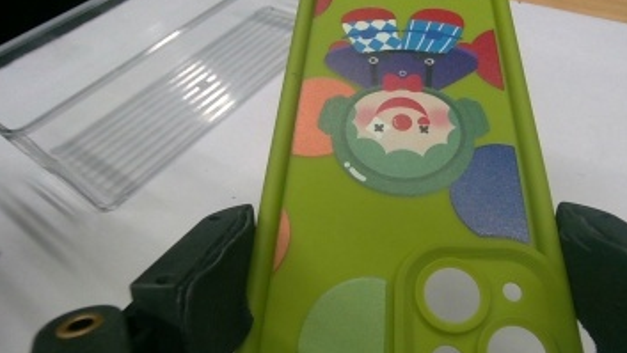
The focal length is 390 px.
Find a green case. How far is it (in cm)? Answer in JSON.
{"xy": [409, 293], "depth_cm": 8.0}
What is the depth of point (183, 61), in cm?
34.5
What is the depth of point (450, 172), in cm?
9.2
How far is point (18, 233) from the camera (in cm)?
25.1
